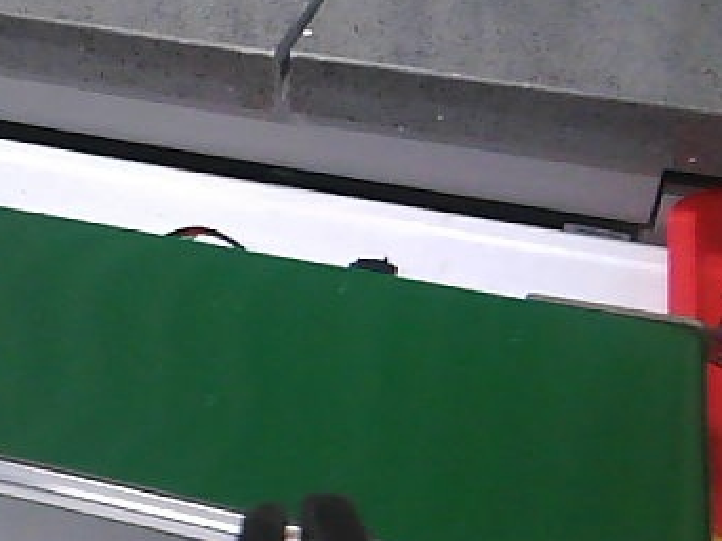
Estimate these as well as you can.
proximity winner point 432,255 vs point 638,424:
point 638,424
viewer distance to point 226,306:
18.0 inches
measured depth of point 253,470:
15.2 inches
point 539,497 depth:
15.1 inches
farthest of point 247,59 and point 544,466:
point 247,59
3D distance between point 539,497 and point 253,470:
4.2 inches
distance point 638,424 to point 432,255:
8.6 inches
